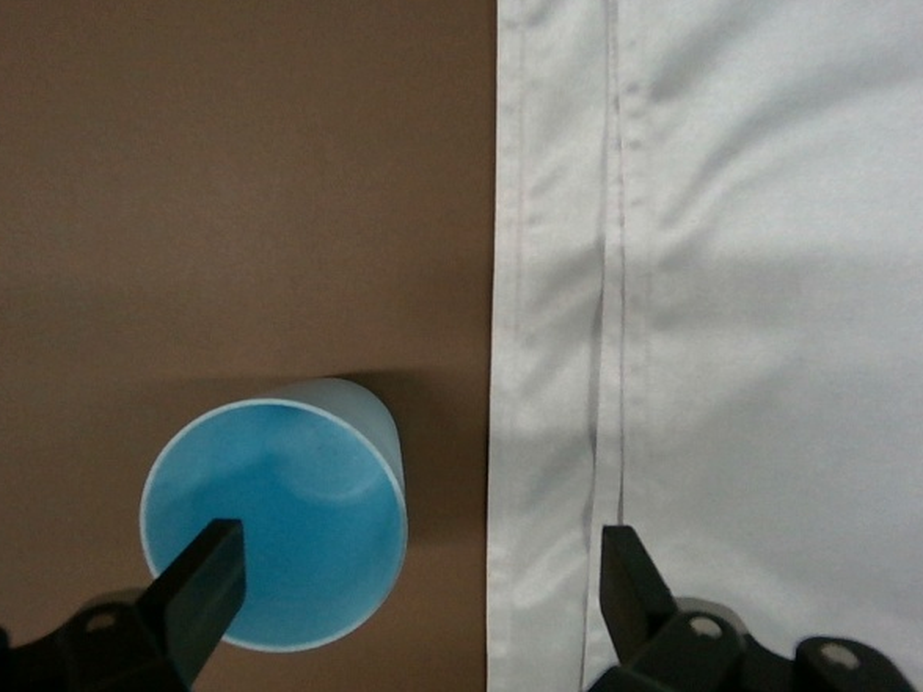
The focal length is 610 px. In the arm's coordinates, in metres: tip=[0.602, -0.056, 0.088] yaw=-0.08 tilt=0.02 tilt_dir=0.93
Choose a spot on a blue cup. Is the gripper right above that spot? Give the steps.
Blue cup: pixel (275, 512)
Going straight down, the gripper lands at: (435, 454)
Error right in the image: about -0.064 m
Error up in the image: about -0.017 m
Image right, in the arm's axes = (cos(yaw), sin(yaw)) = (cos(-0.08), sin(-0.08)) = (0.997, -0.080)
Image up, in the arm's axes = (-sin(yaw), cos(yaw)) = (0.080, 0.997)
Move = error right * image right + error up * image up = -0.064 * (0.997, -0.080) + (-0.017) * (0.080, 0.997) = (-0.065, -0.012) m
Goal = tip + move = (0.602, -0.056) + (-0.065, -0.012) = (0.537, -0.068) m
Distance to move = sqrt((-0.065)^2 + (-0.012)^2) = 0.066 m
Lined up (within 0.02 m)? 0.066 >= 0.02, so no
